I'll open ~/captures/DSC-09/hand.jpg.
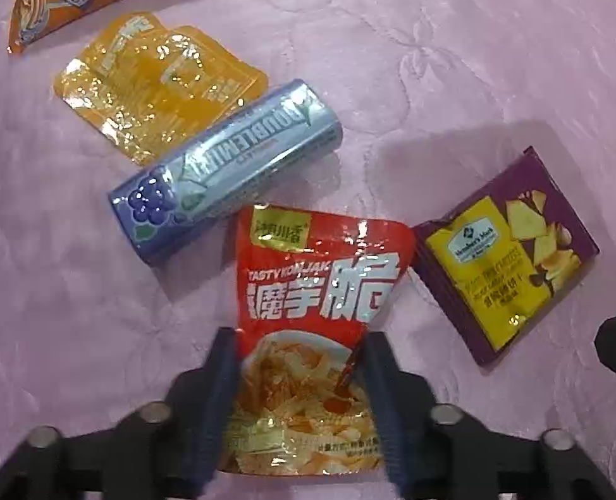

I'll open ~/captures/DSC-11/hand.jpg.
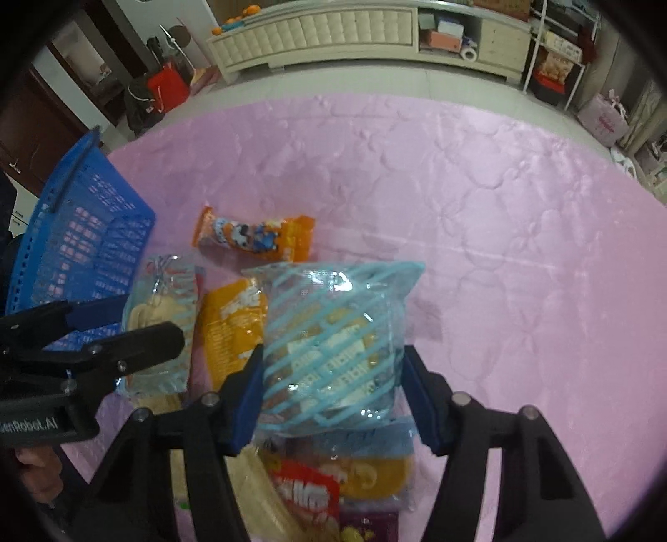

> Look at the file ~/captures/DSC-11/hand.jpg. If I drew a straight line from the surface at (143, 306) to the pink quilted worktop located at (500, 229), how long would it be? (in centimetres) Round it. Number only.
25
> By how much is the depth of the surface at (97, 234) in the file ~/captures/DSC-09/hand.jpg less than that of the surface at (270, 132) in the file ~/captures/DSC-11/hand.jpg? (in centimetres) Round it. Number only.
11
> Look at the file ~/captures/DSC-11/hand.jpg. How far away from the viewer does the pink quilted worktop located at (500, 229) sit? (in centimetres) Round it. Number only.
16
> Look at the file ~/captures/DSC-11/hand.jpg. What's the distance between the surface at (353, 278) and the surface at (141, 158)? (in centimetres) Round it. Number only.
44
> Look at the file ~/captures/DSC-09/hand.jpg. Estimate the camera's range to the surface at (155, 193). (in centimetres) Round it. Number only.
11
